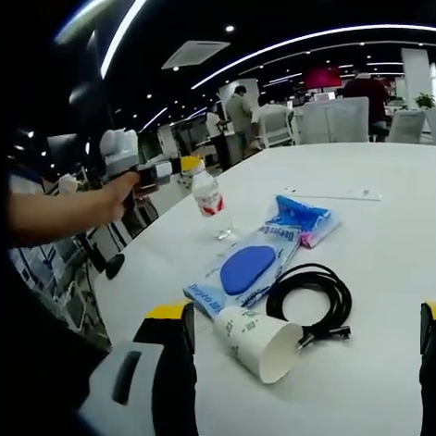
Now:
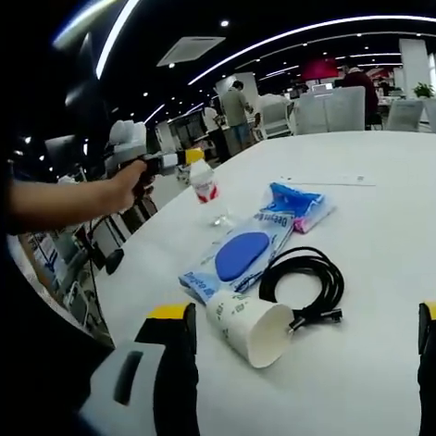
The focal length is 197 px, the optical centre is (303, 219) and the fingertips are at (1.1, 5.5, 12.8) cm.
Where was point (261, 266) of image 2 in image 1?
[268, 280]
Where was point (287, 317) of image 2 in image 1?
[297, 335]
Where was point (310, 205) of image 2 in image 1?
[317, 220]
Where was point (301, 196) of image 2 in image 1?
[308, 211]
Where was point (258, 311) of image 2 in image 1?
[269, 331]
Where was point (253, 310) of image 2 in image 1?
[264, 329]
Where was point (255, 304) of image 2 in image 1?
[265, 322]
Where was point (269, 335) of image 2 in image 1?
[279, 351]
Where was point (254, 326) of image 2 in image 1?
[266, 345]
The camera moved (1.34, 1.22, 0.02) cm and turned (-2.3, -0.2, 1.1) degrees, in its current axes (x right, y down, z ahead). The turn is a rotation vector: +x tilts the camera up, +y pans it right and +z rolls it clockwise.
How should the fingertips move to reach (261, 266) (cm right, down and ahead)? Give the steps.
In image 1: (268, 280)
Lens distortion: small
With the camera's turn undone = (268, 280) rotated by (2.3, 0.2, -1.1) degrees = (270, 272)
Parallax in x = 270 - 261 = 9 px, too small to triangulate
Depth by eye: about 29.2 cm
Right of the camera: about -6.5 cm
Down from the camera: about 7.1 cm
From the fingertips = (right, down, depth) - fingertips = (-6.5, 7.1, 29.2) - (1.1, 5.5, 12.8) = (-7.6, 1.6, 16.4) cm
Would the fingertips close on that exact spot? no
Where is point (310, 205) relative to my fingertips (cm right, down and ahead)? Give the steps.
In image 1: (317, 220)
Lens distortion: small
With the camera's turn undone = (317, 220) rotated by (2.3, 0.2, -1.1) degrees = (318, 212)
Parallax in x = 318 - 310 = 8 px, too small to triangulate
Depth by eye: about 34.9 cm
Right of the camera = (x - centre x) * depth / focal length = (310 - 303) * 34.9 / 197 = 1.2 cm
Down from the camera = (y - centre y) * depth / focal length = (205 - 219) * 34.9 / 197 = -2.5 cm
From the fingertips = (right, down, depth) - fingertips = (1.2, -2.5, 34.9) - (1.1, 5.5, 12.8) = (0.1, -8.0, 22.1) cm
Would the fingertips close on that exact spot? no
